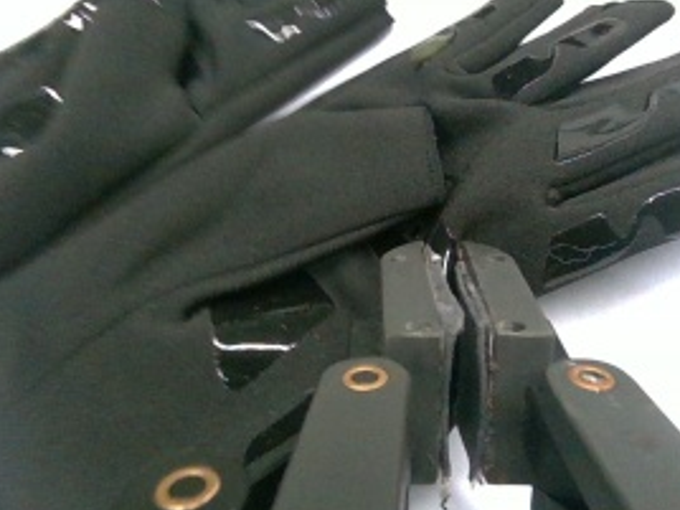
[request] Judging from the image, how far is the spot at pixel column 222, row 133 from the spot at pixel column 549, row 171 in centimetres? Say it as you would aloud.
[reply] ten centimetres
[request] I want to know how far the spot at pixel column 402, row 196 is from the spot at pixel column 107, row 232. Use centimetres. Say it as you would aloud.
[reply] eight centimetres
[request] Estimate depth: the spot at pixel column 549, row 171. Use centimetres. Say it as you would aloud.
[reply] ten centimetres
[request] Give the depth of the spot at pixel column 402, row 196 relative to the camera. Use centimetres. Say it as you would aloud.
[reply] twelve centimetres
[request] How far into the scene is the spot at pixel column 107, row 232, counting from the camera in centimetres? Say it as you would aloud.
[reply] fifteen centimetres
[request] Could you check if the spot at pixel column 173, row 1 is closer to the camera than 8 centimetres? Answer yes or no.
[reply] no
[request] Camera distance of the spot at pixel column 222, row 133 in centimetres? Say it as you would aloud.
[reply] seventeen centimetres
